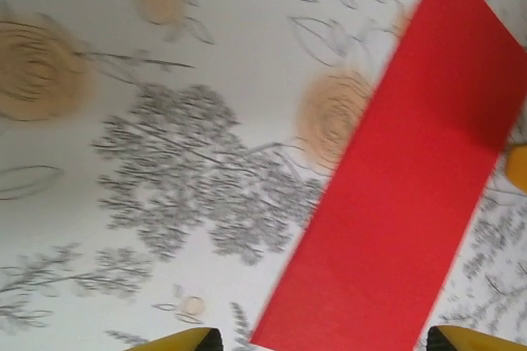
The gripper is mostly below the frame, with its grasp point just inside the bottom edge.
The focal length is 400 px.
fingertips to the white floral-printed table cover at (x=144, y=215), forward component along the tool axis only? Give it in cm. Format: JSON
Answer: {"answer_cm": 4.8}
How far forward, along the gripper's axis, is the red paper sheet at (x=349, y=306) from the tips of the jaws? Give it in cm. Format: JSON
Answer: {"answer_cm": 7.8}
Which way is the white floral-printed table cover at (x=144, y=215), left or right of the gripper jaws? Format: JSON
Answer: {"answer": "left"}
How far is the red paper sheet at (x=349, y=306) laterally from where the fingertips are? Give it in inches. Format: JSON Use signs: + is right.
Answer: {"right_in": 0.5}
